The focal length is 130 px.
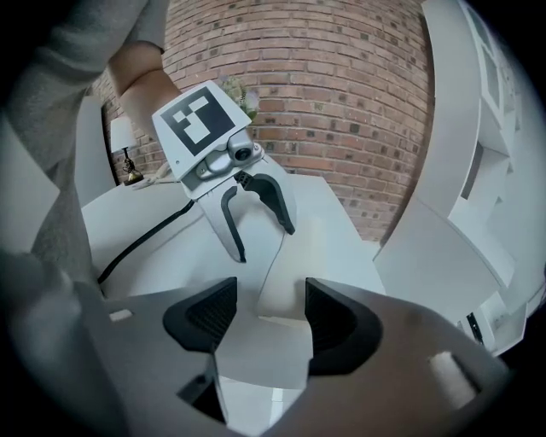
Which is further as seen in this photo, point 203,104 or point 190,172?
point 190,172

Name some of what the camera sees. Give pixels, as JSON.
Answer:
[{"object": "case", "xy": [281, 282]}]

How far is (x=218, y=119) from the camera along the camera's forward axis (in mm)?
104

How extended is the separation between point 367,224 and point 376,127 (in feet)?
1.756

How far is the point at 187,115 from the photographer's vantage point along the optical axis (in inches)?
3.53

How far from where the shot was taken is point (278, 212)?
0.648 feet

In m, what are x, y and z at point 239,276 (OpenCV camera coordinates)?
(-0.043, 0.079, 0.157)

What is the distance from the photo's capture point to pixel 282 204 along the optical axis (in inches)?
7.09

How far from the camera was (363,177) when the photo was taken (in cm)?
54.2

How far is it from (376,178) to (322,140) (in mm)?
346

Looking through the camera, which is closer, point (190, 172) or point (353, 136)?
point (190, 172)

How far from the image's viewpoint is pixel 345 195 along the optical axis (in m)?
0.609

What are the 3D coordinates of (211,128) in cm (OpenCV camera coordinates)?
(-5.9, -8.5, 10.3)

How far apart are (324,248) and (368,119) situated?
607 mm

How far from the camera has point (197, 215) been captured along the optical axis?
10.70 inches

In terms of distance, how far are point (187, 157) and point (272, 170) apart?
0.103m

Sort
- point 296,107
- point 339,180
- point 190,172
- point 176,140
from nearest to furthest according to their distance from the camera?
1. point 176,140
2. point 190,172
3. point 296,107
4. point 339,180

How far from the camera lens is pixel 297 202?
12.90 inches
